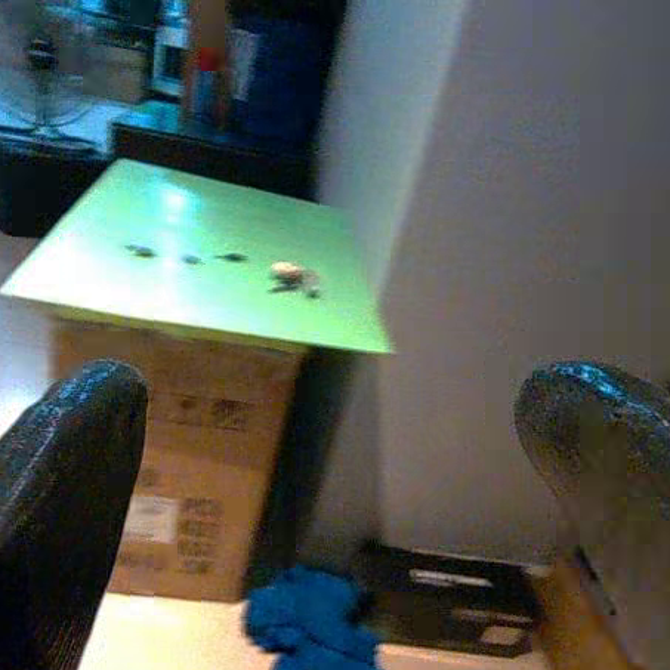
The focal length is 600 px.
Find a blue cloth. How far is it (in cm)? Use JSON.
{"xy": [317, 652], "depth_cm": 93.5}
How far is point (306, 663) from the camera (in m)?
0.923
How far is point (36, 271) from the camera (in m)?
0.698
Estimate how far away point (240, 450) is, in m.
0.830
